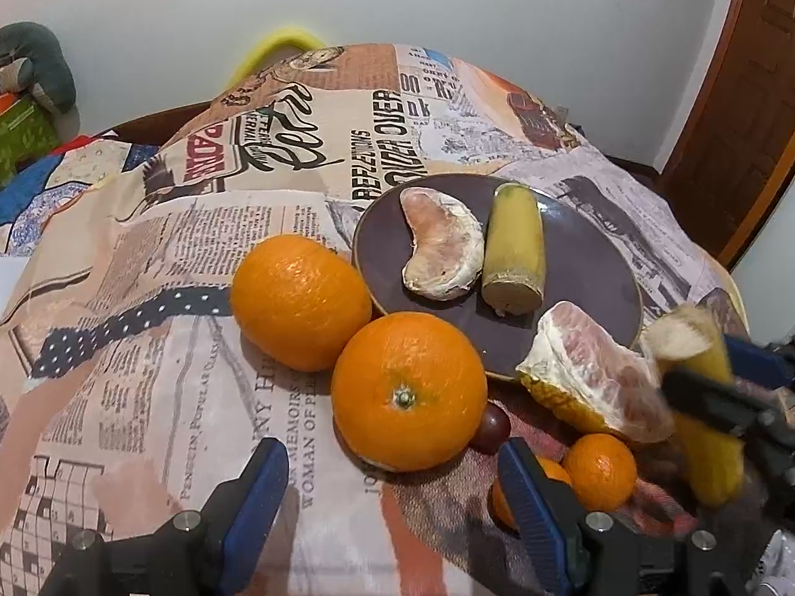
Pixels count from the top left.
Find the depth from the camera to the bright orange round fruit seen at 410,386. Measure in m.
0.134 m
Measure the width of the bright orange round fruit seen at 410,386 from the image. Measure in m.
0.059 m
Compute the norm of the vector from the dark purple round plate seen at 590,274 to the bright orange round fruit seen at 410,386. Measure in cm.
18.5 cm
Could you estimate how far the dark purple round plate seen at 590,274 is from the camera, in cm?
24.6 cm
